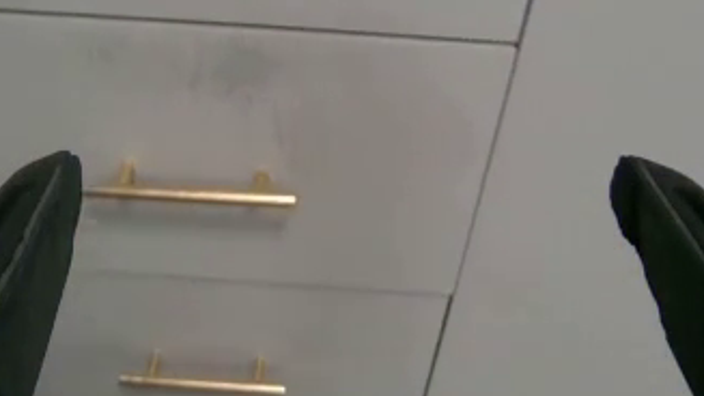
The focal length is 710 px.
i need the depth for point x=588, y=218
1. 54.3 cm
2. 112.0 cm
1.
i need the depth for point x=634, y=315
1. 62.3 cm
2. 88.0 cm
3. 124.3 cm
1.
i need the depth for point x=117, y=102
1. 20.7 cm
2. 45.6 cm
2.
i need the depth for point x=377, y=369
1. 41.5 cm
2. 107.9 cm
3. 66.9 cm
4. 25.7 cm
3.
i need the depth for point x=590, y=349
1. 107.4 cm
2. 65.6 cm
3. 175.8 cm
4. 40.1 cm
2.
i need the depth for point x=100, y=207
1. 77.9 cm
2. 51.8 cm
2.
